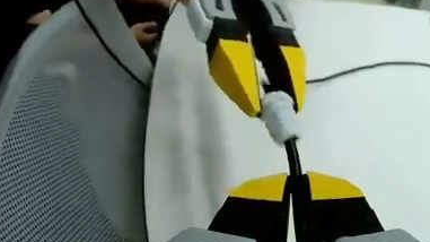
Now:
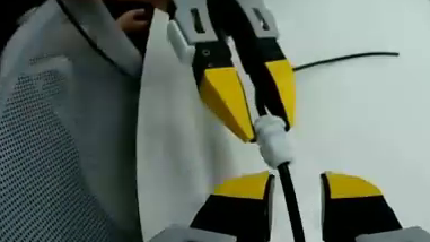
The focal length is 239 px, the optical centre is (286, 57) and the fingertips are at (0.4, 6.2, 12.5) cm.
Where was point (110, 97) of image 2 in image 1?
[119, 101]
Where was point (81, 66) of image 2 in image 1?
[94, 68]
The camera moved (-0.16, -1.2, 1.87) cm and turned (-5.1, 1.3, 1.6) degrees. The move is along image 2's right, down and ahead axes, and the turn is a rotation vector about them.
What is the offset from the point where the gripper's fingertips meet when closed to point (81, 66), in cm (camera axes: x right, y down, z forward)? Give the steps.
In image 1: (94, 68)
Lens distortion: too large to triangulate
Estimated depth ≈ 20.2 cm
Right of the camera ≈ -23.8 cm
Down from the camera ≈ 1.0 cm
Offset = (right, down, depth) − fingertips = (-23.8, 1.0, 20.2) − (0.4, 6.2, 12.5) = (-24.2, -5.2, 7.7) cm
Would closing now pinch that exact spot? no
